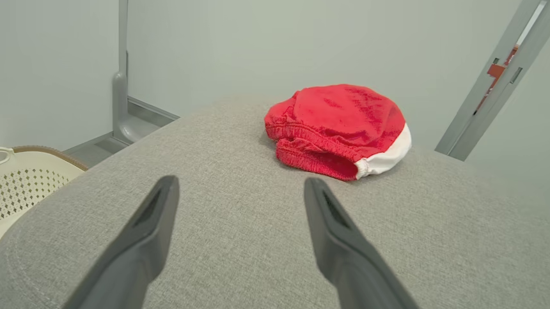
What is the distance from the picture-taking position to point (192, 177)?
11.75 inches

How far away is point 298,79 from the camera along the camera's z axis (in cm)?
87.7

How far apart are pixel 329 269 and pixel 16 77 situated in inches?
27.59

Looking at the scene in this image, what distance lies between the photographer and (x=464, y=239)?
0.317 meters

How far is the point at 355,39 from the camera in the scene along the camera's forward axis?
2.616 feet

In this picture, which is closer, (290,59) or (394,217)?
(394,217)

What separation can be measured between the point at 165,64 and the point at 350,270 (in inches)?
41.36

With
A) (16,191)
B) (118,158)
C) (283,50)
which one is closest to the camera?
(118,158)

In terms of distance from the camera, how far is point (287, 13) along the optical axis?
0.824 metres

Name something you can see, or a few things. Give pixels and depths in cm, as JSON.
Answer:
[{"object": "garment", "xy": [337, 129], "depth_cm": 36.7}]

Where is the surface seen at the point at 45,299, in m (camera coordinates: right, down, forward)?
(-0.154, 0.098, 0.183)

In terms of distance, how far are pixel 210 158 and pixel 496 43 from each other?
0.695m

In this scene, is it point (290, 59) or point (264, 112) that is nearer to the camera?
point (264, 112)

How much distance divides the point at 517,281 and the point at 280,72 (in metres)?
0.716

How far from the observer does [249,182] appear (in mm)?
311

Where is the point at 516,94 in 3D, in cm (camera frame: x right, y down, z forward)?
(51.8, -13.0, 73.7)

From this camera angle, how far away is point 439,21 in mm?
731

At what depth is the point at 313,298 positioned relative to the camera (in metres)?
0.223
